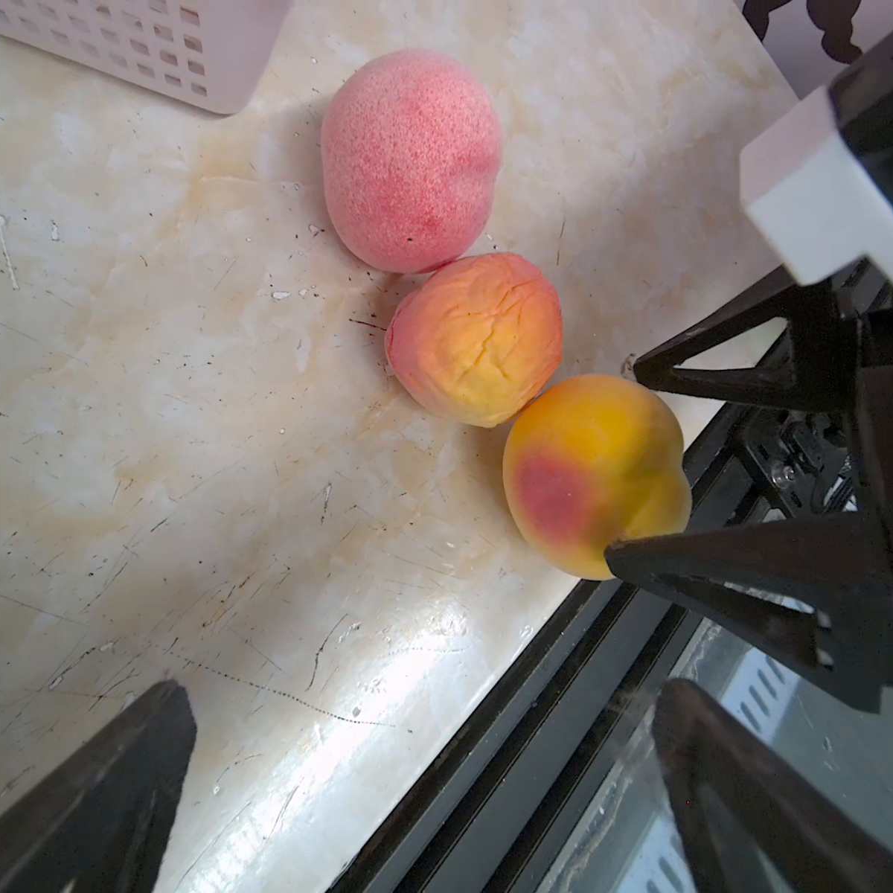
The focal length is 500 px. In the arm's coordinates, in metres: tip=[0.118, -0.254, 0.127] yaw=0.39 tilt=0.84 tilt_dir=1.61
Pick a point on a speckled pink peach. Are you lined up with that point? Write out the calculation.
Speckled pink peach: pixel (408, 158)
Going straight down, the gripper lands at: (310, 654)
Offset right in the image: about 0.014 m
Offset up in the image: about 0.168 m
Image right, in the arm's axes = (cos(yaw), sin(yaw)) = (cos(0.39), sin(0.39)) = (0.925, 0.380)
Image up, in the arm's axes = (-sin(yaw), cos(yaw)) = (-0.380, 0.925)
Move = offset right * image right + offset up * image up = 0.014 * (0.925, 0.380) + 0.168 * (-0.380, 0.925) = (-0.051, 0.161) m
New position = tip + move = (0.118, -0.254) + (-0.051, 0.161) = (0.067, -0.093) m
Distance to move = sqrt((-0.051)^2 + 0.161^2) = 0.169 m
Lined up (within 0.02 m)? 0.169 >= 0.02, so no
